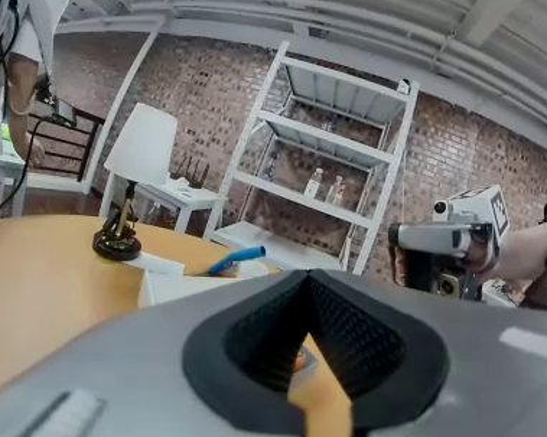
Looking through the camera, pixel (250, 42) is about 1.77 m away.
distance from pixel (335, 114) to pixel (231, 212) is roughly 1.26 m
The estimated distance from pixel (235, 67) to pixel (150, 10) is 1.71 m.
